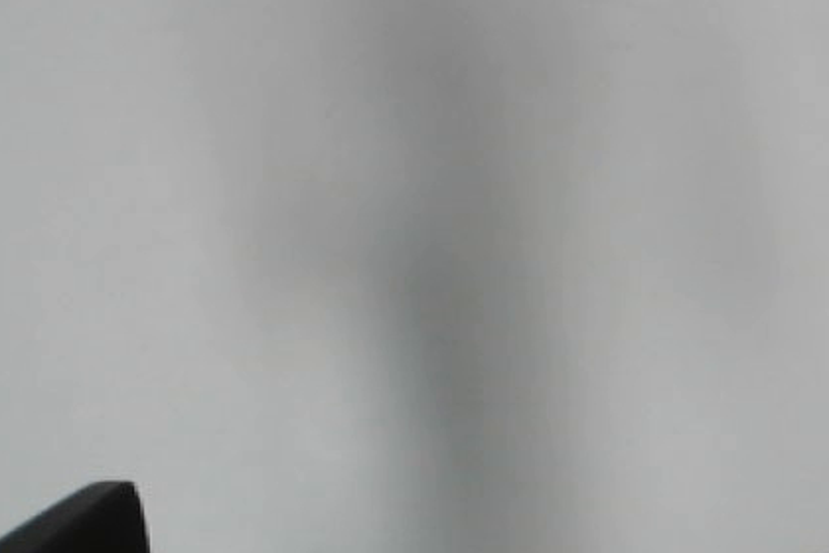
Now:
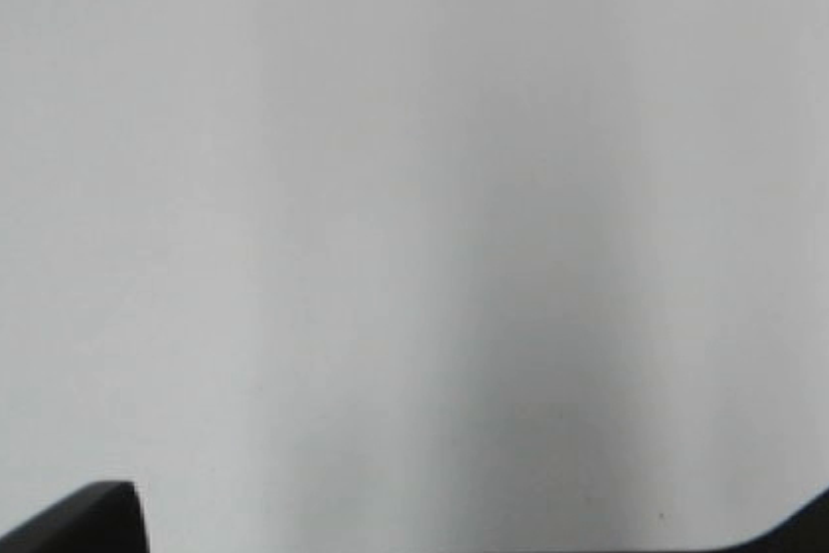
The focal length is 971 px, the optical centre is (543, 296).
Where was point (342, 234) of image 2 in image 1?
[201, 517]
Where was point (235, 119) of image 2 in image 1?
[69, 432]
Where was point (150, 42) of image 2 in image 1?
out of view
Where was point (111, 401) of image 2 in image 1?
out of view
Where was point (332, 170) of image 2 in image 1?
[177, 460]
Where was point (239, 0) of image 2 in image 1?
[41, 314]
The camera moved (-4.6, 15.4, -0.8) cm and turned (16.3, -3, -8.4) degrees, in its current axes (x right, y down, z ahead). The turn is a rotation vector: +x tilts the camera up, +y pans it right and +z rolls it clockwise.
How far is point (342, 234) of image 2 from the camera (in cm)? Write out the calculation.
In image 1: (201, 517)
Lens distortion: small
With the camera's turn undone = (201, 517) rotated by (-16.3, 3, 8.4) degrees = (172, 772)
Disparity in y = 772 - 234 = 538 px
Pixels from centre = 772 - 296 = 476 px
Depth = (focal length * move down - pixels from centre * move ahead) / disparity = (971 * 15.4 - 476 * (-0.8)) / 538 = (14953.4 - (-380.8)) / 538 = 15334.2 / 538 = 28.5 cm
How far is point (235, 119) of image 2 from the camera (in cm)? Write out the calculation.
In image 1: (69, 432)
Lens distortion: small
With the camera's turn undone = (69, 432) rotated by (-16.3, 3, 8.4) degrees = (62, 651)
Disparity in y = 651 - 119 = 532 px
Pixels from centre = 651 - 296 = 355 px
Depth = (focal length * move down - pixels from centre * move ahead) / disparity = (971 * 15.4 - 355 * (-0.8)) / 532 = (14953.4 - (-284)) / 532 = 15237.4 / 532 = 28.6 cm
